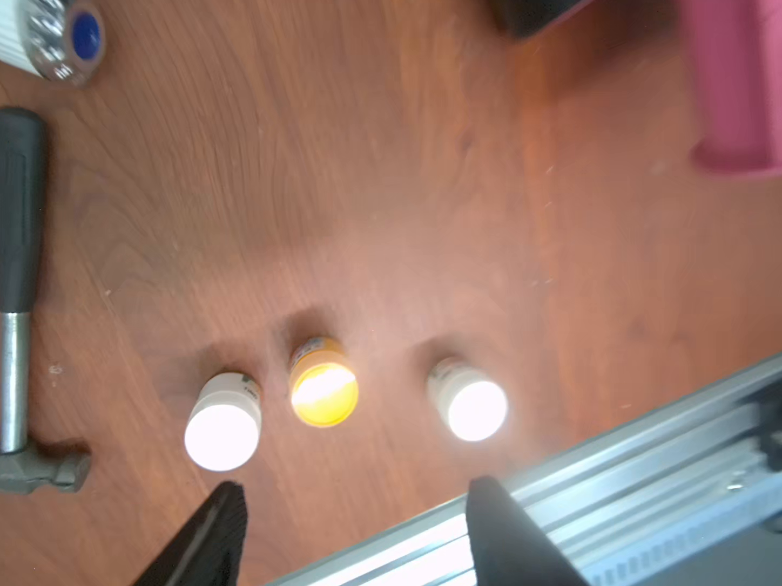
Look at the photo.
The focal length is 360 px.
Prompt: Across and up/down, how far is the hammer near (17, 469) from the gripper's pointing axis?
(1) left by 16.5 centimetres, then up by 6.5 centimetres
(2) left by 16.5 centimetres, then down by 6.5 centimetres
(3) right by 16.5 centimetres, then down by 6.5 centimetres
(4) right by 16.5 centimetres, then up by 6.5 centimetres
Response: (2) left by 16.5 centimetres, then down by 6.5 centimetres

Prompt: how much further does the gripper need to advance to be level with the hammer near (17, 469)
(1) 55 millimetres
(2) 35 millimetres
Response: (1) 55 millimetres

